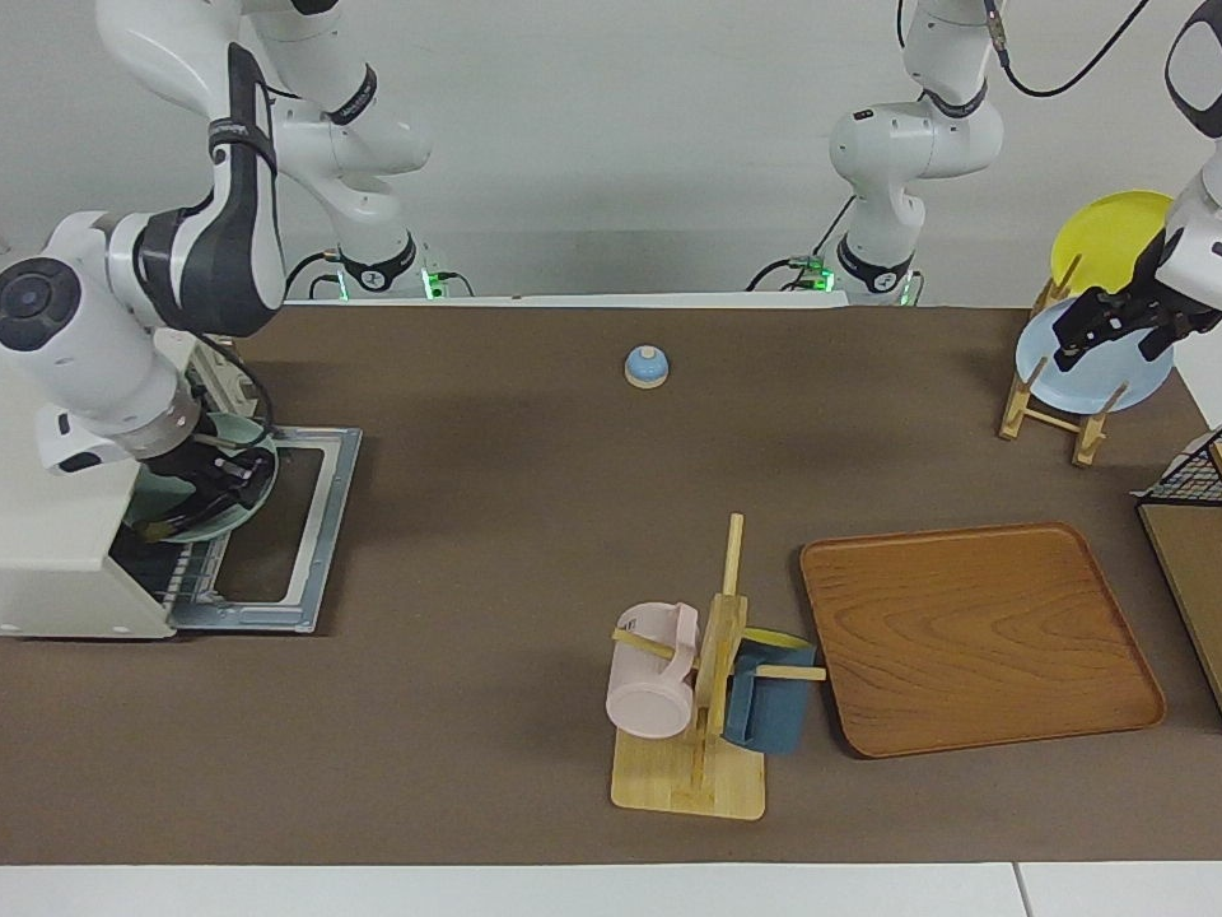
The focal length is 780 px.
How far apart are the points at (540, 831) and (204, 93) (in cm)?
75.0
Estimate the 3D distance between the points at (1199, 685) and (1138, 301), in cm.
50.8
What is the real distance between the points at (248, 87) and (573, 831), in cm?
75.9
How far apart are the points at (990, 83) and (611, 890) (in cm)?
110.2
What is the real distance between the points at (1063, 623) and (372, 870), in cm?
82.2
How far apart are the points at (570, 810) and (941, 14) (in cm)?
103.9
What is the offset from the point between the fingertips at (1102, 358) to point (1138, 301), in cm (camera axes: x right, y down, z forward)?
-2.9, -3.7, -9.7
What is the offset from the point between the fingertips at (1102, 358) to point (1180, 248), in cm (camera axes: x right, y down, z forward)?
-5.9, -5.7, -19.1
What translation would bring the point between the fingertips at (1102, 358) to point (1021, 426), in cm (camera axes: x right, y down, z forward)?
8.4, 5.3, 32.5
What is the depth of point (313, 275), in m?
1.46
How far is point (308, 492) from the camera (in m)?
1.02
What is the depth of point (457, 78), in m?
1.56
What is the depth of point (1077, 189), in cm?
182.9
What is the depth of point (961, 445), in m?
1.09
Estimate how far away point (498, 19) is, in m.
1.48
